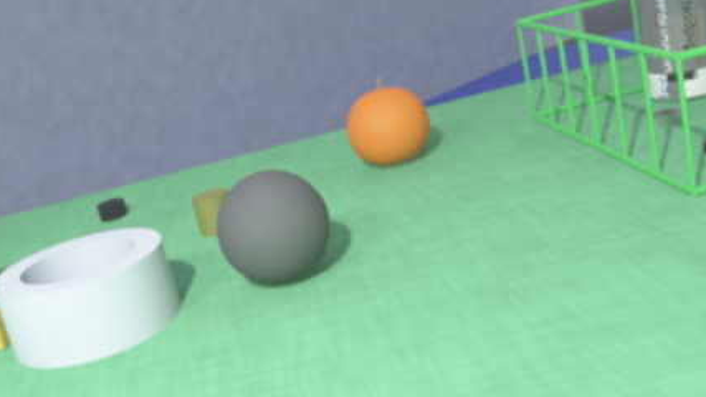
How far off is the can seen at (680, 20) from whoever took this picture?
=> 81.9 centimetres.
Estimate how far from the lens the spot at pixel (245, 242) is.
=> 59.5 centimetres.
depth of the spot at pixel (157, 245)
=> 60.8 centimetres.
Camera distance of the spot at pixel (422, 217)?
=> 70.0 centimetres.
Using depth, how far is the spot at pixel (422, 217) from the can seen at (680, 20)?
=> 29.8 centimetres.
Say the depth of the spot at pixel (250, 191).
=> 60.1 centimetres.
